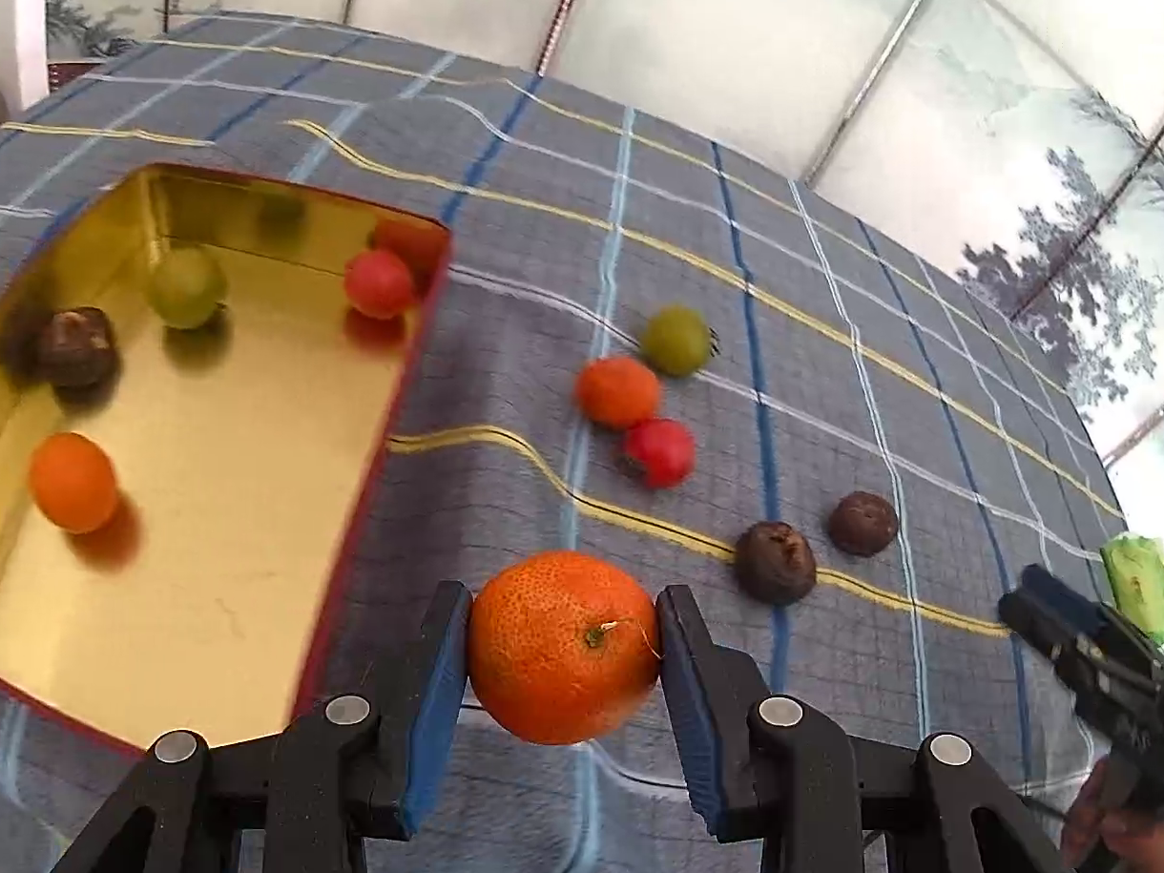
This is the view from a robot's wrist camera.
Q: To get to the red fruit at column 380, row 284 in this view, which way must the large orange mandarin slide, left or right?
Options: right | left
A: left
Q: Moving the orange fruit at column 618, row 392 horizontally to reach the green fruit at column 187, row 287: right or left?
Options: left | right
A: left
Q: To get to the orange fruit at column 618, row 392 in this view, which way must the gold tin tray at column 225, row 583 slide, left or right?
Options: left | right
A: right
Q: To get the green fruit at column 187, row 287 onto the gold tin tray at column 225, row 583, is the required image direction down or up?
Options: up | down
A: down
Q: Is the large orange mandarin to the left or right of the dark brown fruit at column 74, row 346 in the image?
Options: left | right
A: right
Q: How does the green fruit at column 187, row 287 compare with the large orange mandarin in distance from the camera? Answer closer or farther.
Options: farther | closer
A: farther
Q: From the camera's point of view, does the red fruit at column 380, row 284 need to move closer or farther to get to the large orange mandarin?
Options: farther | closer
A: closer
